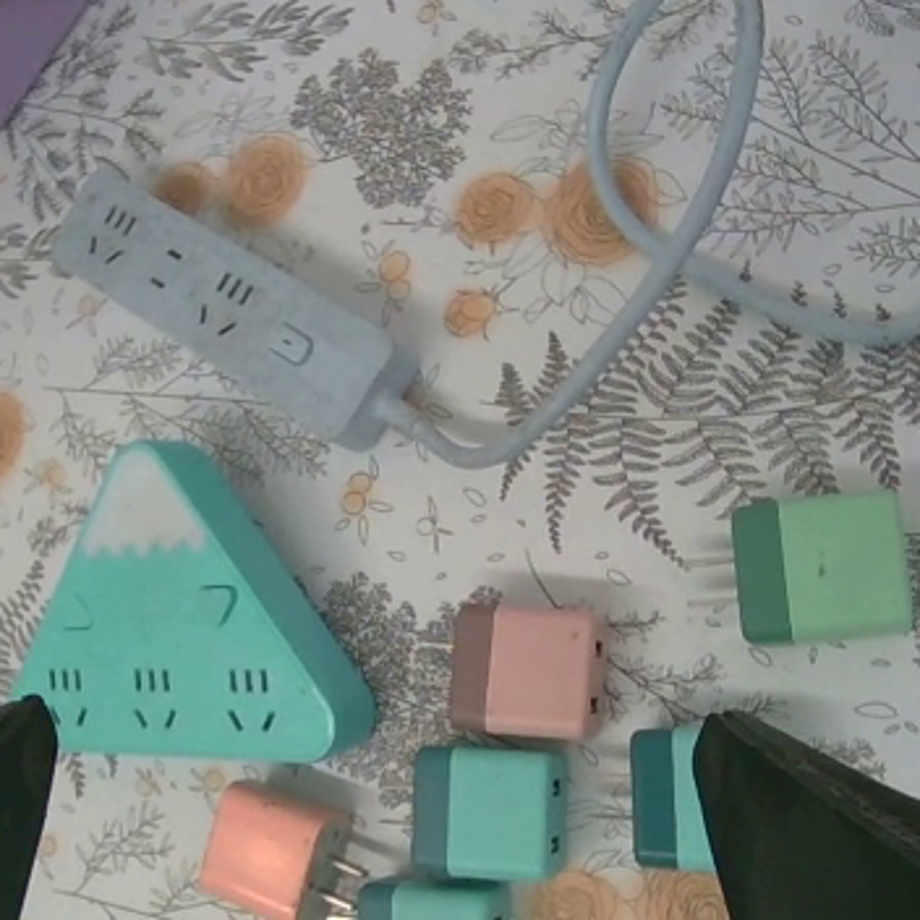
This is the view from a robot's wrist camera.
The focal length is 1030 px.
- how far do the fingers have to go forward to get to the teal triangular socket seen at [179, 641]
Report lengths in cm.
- 14.5 cm
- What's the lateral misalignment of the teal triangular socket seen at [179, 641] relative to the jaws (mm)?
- left 73 mm
